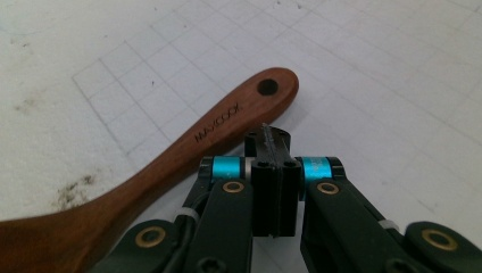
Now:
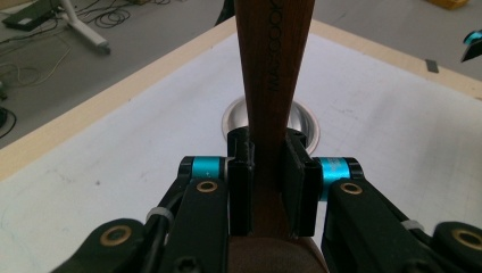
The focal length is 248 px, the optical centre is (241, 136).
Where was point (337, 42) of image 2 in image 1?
out of view
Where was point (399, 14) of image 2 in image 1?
out of view
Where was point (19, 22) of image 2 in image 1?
out of view
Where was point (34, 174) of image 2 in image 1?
out of view
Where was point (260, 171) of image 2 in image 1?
moved
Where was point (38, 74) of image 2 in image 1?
out of view
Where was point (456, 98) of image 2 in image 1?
out of view
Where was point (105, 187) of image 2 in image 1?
out of view
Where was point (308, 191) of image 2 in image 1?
on the gripper
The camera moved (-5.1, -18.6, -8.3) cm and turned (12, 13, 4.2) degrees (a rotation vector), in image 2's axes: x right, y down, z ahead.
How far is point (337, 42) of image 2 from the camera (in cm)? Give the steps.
Same point in image 1: out of view, so can't triangulate
Depth by eye ~ 57.0 cm
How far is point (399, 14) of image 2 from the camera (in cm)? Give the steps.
Same point in image 1: out of view, so can't triangulate
Depth by eye ~ 214.6 cm
